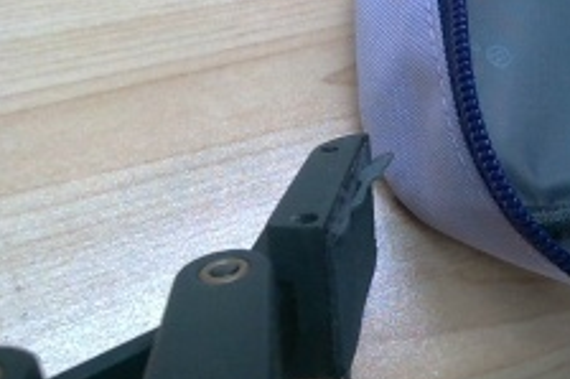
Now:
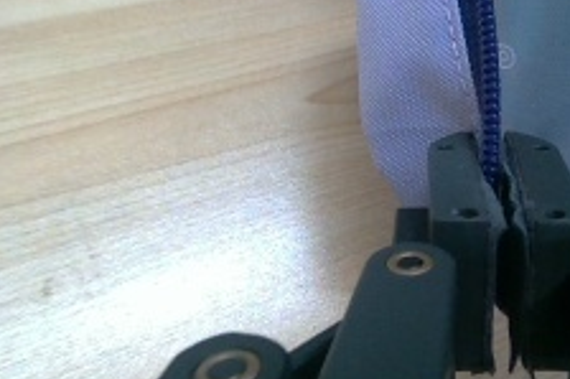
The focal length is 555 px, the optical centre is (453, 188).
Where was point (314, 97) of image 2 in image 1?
[334, 78]
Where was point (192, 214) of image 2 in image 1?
[162, 231]
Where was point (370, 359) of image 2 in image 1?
on the gripper
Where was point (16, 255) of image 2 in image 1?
out of view
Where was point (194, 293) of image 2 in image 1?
hidden
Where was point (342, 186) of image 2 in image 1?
hidden
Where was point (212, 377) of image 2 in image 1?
on the gripper
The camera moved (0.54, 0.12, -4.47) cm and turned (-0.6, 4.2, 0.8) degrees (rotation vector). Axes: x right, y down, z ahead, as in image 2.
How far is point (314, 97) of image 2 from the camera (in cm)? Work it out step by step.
In image 1: (334, 78)
Lens distortion: small
Without the rotation = (334, 78) rotated by (0.6, -4.2, -0.8) degrees = (289, 72)
Disparity in x = 289 − 314 = -25 px
Pixels from centre = 289 − 453 = -164 px
Depth = (focal length × move right − pixels from centre × move ahead) / disparity = (555 × 0.54 − (-164) × (-4.47)) / (-25) = (299.7 − 733.08) / (-25) = -433.38 / (-25) = 17.3 cm
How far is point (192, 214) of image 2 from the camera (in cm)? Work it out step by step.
In image 1: (162, 231)
Lens distortion: small
Without the rotation = (162, 231) rotated by (0.6, -4.2, -0.8) degrees = (109, 231)
Disparity in x = 109 − 192 = -83 px
Pixels from centre = 109 − 453 = -344 px
Depth = (focal length × move right − pixels from centre × move ahead) / disparity = (555 × 0.54 − (-344) × (-4.47)) / (-83) = (299.7 − 1537.68) / (-83) = -1237.98 / (-83) = 14.9 cm
